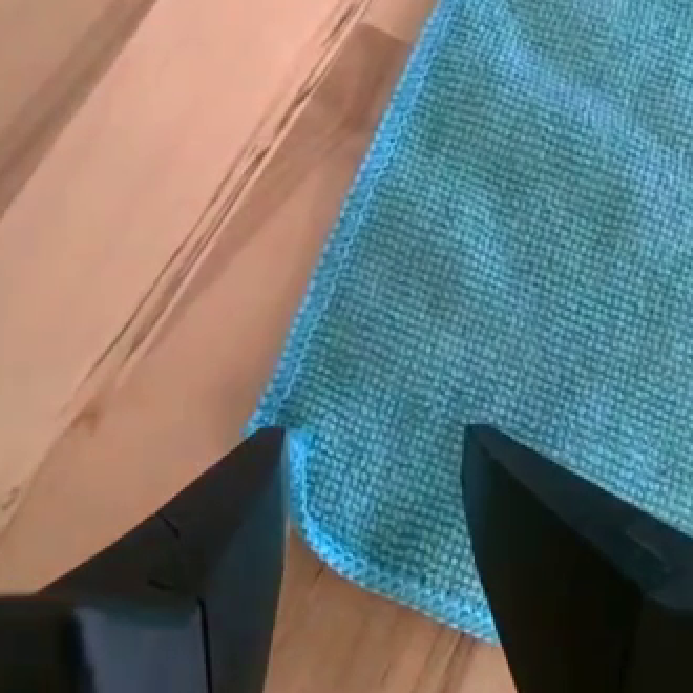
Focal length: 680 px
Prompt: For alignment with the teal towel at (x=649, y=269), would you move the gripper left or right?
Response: For the teal towel at (x=649, y=269), it's right.

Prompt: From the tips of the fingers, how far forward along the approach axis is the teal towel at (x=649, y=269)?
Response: Around 1.9 in forward.

